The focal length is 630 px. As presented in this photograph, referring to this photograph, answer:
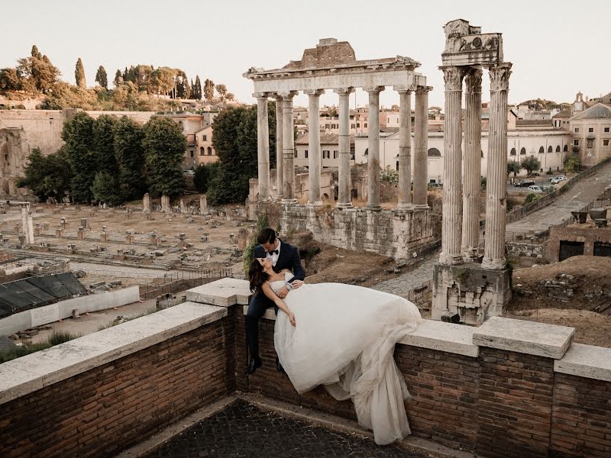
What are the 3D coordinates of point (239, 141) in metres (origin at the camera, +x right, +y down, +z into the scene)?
(-5.39, -7.14, 51.54)

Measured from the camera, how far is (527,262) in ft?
76.3

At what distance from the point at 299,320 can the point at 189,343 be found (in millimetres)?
1215

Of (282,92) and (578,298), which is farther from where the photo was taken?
(282,92)

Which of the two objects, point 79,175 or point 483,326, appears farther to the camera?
point 79,175

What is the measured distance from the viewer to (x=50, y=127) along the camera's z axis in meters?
77.6

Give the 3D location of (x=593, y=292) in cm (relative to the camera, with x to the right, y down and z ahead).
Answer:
(718, 159, 1569)

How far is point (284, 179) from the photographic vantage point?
83.4 ft

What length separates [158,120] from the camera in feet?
186

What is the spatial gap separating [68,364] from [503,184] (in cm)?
1202

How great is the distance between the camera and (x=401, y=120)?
73.2ft

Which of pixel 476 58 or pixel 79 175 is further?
pixel 79 175

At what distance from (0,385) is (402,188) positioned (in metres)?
19.0

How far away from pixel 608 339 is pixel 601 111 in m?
61.8

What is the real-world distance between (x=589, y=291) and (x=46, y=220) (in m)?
44.6

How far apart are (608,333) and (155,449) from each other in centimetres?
868

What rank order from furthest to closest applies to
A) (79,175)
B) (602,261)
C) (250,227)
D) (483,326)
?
(79,175) > (250,227) > (602,261) > (483,326)

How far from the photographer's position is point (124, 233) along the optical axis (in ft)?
142

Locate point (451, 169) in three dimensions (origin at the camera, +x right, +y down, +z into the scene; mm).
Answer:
(3612, -1462, 15542)

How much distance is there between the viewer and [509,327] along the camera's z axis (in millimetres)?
5272

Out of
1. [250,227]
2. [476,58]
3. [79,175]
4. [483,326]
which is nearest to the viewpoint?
[483,326]

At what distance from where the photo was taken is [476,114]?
1563cm

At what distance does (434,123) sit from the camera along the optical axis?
2449 inches
